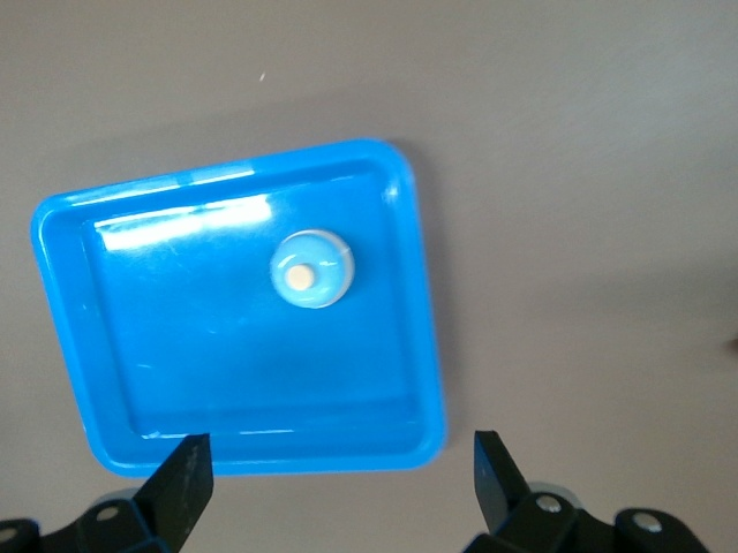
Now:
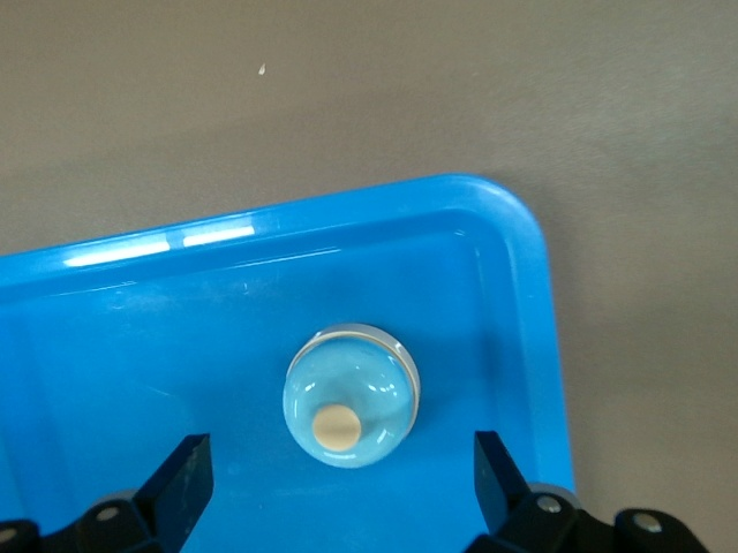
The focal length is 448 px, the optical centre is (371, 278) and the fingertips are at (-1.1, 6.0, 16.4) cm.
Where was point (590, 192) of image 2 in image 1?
[446, 152]
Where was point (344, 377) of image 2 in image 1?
[305, 254]
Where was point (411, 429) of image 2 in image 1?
[347, 289]
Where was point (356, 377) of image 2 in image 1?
[312, 254]
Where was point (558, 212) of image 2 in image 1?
[428, 163]
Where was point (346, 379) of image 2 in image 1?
[306, 253]
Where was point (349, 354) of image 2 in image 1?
[309, 242]
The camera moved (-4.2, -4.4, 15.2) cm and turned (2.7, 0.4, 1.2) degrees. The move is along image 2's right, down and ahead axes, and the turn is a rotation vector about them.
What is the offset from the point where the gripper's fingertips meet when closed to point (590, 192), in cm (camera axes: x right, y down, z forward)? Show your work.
Match in image 1: (446, 152)
Lens distortion: small
With the camera's turn undone = (446, 152) rotated by (-2.7, -0.4, -1.2) degrees = (440, 173)
Shift in x = 440 - 590 = -150 px
Pixels from centre = 440 - 371 = 69 px
Depth = (focal length × move right - pixels from centre × move ahead) / shift = (448 × (-4.2) - 69 × 15.2) / (-150) = (-1881.6 - 1048.8) / (-150) = -2930.4 / (-150) = 19.5 cm
Right of the camera = (x - centre x) × depth / focal length = (590 - 371) × 19.5 / 448 = 9.5 cm
Down from the camera = (y - centre y) × depth / focal length = (192 - 278) × 19.5 / 448 = -3.7 cm
Offset = (right, down, depth) - fingertips = (9.5, -3.7, 19.5) - (-1.1, 6.0, 16.4) = (10.6, -9.7, 3.1) cm
Between the fingers? no
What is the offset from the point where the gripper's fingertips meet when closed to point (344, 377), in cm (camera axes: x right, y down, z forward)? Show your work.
Match in image 1: (305, 254)
Lens distortion: small
With the camera's turn undone = (305, 254) rotated by (-2.7, -0.4, -1.2) degrees = (302, 277)
Shift in y = 277 - 377 = -100 px
Pixels from centre = 277 - 278 = -1 px
Depth = (focal length × move down - pixels from centre × move ahead) / shift = (448 × (-4.4) - (-1) × 15.2) / (-100) = (-1971.2 - (-15.2)) / (-100) = -1956 / (-100) = 19.6 cm
Right of the camera = (x - centre x) × depth / focal length = (344 - 371) × 19.6 / 448 = -1.2 cm
Down from the camera = (y - centre y) × depth / focal length = (377 - 278) × 19.6 / 448 = 4.3 cm
Offset = (right, down, depth) - fingertips = (-1.2, 4.3, 19.6) - (-1.1, 6.0, 16.4) = (-0.1, -1.7, 3.2) cm
Between the fingers? no
